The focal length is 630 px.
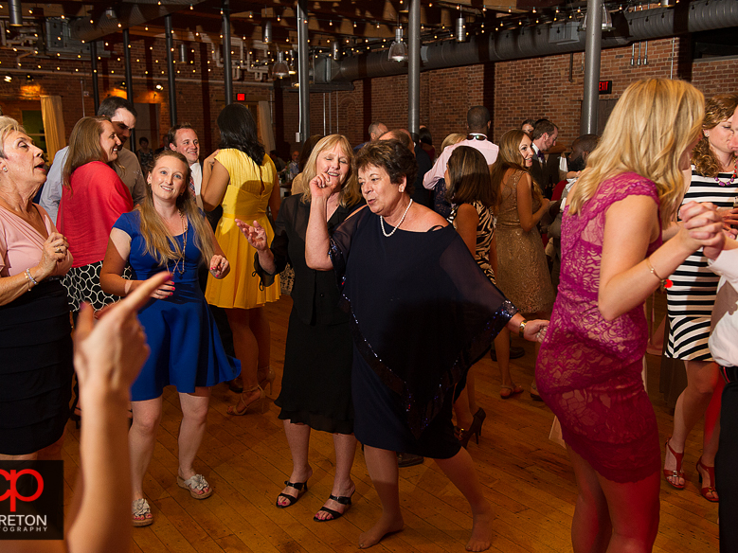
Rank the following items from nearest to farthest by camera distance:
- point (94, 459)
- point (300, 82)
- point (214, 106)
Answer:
point (94, 459), point (300, 82), point (214, 106)

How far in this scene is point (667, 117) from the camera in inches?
60.5

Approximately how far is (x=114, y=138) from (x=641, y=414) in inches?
113

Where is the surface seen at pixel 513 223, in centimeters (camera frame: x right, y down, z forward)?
(96, -35, 413)

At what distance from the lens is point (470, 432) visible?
3.27 metres

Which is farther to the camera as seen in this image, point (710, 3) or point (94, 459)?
point (710, 3)

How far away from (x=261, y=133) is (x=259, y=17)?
231 inches

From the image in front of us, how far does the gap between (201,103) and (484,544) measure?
16.7 metres

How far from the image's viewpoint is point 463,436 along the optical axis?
325 centimetres

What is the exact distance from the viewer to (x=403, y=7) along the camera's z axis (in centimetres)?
1042

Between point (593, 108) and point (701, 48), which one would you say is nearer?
point (593, 108)

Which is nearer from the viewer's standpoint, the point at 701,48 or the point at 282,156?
the point at 701,48

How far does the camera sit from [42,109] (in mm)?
14771

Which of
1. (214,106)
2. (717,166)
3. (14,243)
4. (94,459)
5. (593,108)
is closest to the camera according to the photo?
(94,459)

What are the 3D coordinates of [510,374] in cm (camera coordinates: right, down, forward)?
(95, 66, 420)

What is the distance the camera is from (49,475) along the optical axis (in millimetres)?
1589

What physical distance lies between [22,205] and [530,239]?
2.97 meters

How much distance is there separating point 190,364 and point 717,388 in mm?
2379

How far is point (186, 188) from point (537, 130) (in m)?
3.51

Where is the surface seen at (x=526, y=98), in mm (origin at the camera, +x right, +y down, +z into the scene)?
(3107, -3508, 12326)

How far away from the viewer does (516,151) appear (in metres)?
4.15

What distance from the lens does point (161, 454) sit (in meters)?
3.32

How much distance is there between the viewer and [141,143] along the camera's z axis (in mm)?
13993
